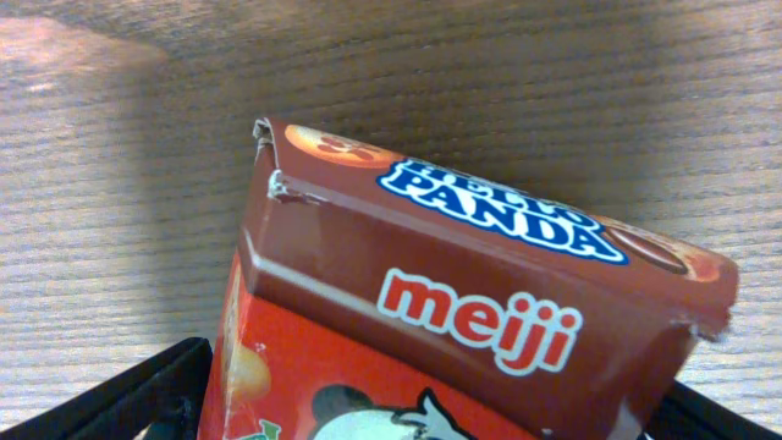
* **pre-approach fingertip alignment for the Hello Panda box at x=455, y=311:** right: 0.4 inches, up: 1.4 inches
